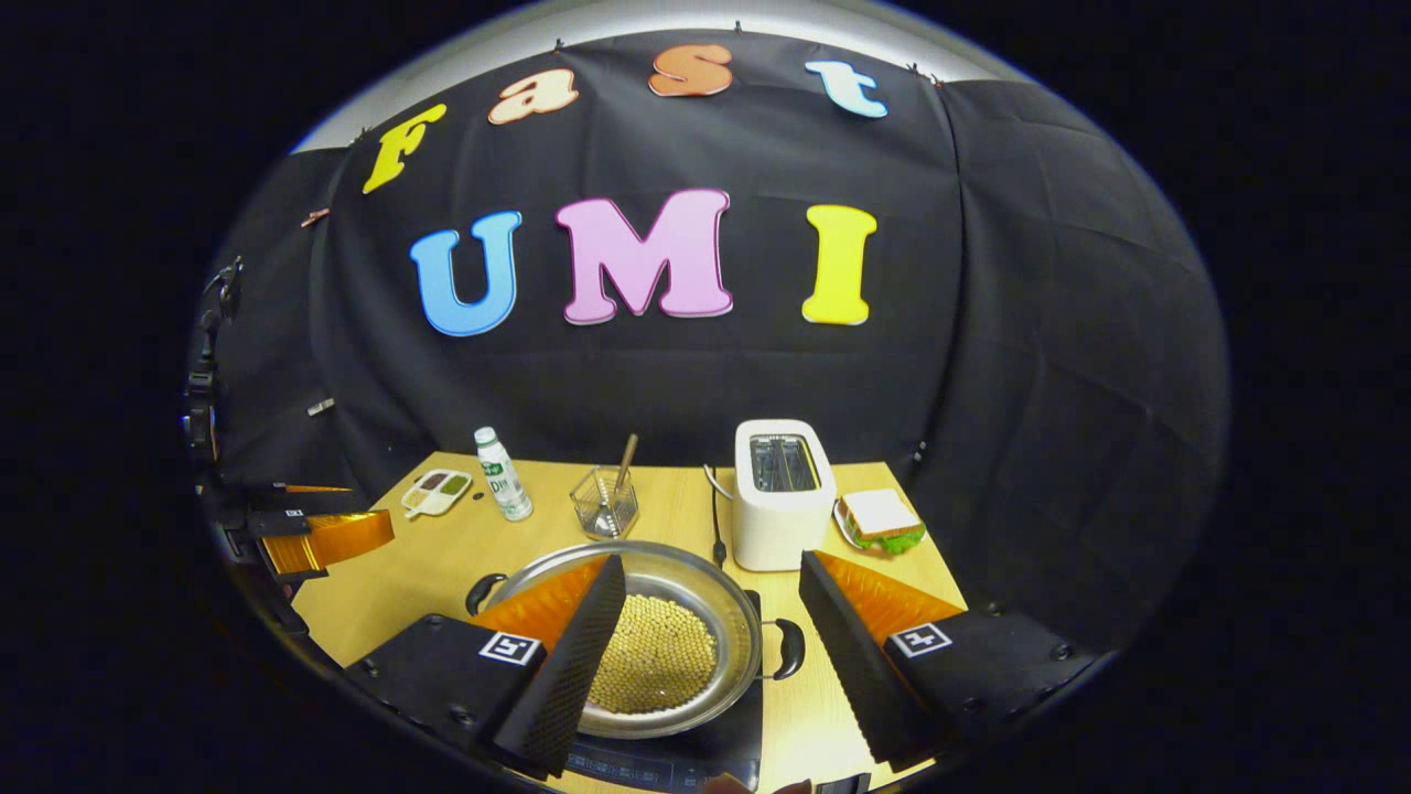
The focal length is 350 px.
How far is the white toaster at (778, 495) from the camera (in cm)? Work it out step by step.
True size ~ 12.6 cm
Edges: (735, 495), (836, 495)
Apparent size = 836 - 735 = 101 px
Distance from the camera = focal length * true size / apparent size = 350 * 12.6 / 101 = 43.7 cm
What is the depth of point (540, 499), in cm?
66.2
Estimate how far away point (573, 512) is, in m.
0.62
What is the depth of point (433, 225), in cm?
59.1
